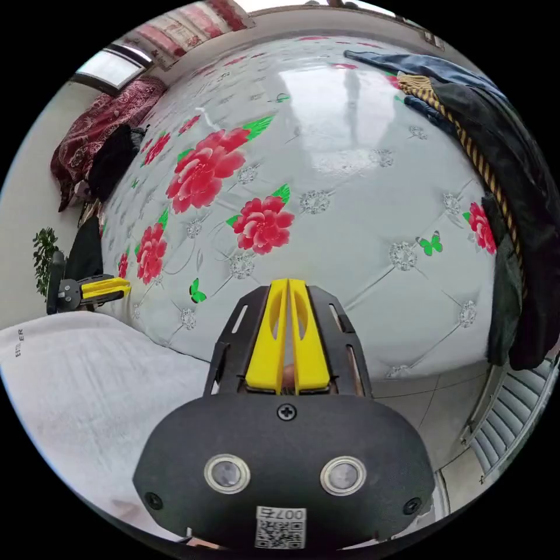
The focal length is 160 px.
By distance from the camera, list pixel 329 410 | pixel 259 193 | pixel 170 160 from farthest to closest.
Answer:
1. pixel 170 160
2. pixel 259 193
3. pixel 329 410

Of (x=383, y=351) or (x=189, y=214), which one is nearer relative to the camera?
(x=383, y=351)

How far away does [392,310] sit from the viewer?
160mm

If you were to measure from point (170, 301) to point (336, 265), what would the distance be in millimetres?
281

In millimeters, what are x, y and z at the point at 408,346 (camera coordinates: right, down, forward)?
(149, 70, 150)

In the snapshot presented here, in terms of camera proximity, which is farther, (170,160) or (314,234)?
(170,160)

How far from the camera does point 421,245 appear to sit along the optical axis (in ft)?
0.49

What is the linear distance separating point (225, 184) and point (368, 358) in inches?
12.77

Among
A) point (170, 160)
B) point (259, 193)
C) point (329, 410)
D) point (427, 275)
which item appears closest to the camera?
point (329, 410)

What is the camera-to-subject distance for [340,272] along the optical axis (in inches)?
7.09

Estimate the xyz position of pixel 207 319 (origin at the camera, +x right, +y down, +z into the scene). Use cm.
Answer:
(-11.1, 5.0, 22.9)

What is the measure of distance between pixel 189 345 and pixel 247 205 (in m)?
0.24

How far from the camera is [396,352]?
0.506 ft

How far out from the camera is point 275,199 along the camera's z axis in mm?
205

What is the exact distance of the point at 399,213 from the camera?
15.8 centimetres

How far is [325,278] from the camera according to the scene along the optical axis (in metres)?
0.18

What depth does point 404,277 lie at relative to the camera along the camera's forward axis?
15.6cm

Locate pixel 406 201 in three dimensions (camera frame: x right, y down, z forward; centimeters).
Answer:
(15.9, -10.8, 15.4)

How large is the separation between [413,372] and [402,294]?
100 millimetres

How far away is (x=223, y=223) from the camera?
0.23m

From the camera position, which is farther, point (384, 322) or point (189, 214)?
point (189, 214)

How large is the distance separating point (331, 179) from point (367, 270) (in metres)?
0.13

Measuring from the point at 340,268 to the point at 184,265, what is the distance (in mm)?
244
